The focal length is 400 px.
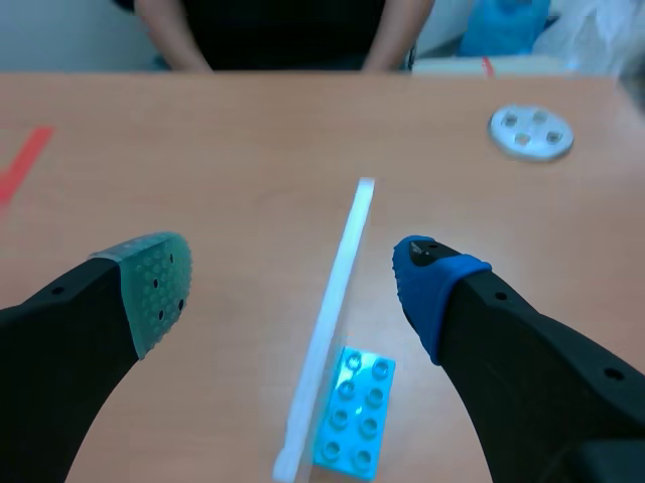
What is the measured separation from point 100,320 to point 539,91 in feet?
1.566

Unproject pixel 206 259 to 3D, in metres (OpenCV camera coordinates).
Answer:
(-0.092, 0.015, 0.297)

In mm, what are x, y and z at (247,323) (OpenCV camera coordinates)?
(-55, 57, 268)

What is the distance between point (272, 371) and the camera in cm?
25.0

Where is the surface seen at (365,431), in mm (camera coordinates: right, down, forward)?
(19, 100, 204)

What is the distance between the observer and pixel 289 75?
43.5 cm

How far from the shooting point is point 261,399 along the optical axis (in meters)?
0.240

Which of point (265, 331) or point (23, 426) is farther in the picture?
point (265, 331)

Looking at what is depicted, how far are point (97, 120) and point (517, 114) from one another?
420 mm

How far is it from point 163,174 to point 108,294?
0.913 feet

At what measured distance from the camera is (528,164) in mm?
365

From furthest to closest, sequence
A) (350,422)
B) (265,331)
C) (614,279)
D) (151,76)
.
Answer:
(151,76)
(614,279)
(265,331)
(350,422)

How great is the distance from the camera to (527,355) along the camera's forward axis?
0.078 meters

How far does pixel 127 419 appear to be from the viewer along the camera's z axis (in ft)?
0.759

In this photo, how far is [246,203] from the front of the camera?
0.329 meters

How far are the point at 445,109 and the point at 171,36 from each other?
0.442 metres

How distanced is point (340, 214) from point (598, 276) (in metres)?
0.204

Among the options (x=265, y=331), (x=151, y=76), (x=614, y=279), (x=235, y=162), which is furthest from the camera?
(x=151, y=76)

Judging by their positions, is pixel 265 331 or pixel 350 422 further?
pixel 265 331

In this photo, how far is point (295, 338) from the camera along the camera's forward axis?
0.263 meters

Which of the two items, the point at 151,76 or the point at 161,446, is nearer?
the point at 161,446

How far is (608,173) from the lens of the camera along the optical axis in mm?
360

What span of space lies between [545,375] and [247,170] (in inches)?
12.31
